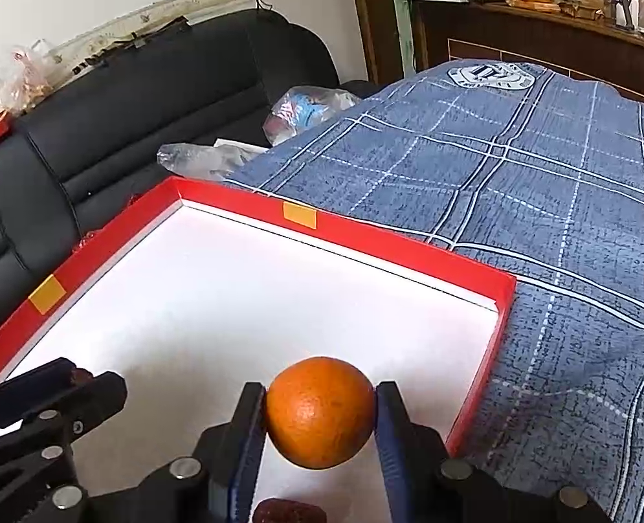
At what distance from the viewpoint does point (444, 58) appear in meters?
0.91

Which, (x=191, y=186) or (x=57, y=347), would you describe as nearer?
(x=57, y=347)

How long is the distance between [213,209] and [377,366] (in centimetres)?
16.5

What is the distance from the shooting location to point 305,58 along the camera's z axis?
1026mm

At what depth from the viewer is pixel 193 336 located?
0.20 meters

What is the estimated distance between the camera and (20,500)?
64mm

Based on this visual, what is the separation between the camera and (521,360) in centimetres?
16.4

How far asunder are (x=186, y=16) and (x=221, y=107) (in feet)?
1.20

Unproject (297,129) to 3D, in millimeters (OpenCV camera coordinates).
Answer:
(-52, -285, 824)

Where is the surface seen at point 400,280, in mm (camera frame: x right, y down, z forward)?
(41, 10, 208)

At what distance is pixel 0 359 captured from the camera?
18.5cm

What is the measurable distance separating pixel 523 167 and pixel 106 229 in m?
0.31

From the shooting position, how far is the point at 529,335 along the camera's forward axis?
0.17 metres

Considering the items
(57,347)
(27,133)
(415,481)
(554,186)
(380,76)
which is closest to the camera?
(415,481)

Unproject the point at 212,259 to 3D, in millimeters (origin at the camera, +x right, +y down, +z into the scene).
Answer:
(-67, -2, 240)

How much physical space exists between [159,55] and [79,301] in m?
0.88

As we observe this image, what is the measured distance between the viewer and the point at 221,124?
95.7 cm

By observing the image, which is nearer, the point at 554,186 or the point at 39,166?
the point at 554,186

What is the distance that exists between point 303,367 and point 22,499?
0.282 feet

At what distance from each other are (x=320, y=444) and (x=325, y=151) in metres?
0.28

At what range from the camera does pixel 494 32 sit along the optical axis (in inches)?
28.11

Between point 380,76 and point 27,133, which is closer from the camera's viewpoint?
point 27,133

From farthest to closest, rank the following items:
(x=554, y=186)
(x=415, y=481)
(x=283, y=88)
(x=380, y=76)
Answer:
(x=380, y=76) > (x=283, y=88) > (x=554, y=186) > (x=415, y=481)
